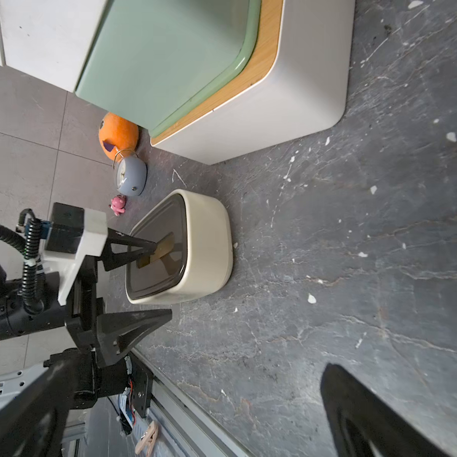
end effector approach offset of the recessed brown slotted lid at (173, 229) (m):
0.211
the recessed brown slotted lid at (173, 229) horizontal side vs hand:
left
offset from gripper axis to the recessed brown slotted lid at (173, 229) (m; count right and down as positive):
-0.036, 0.049
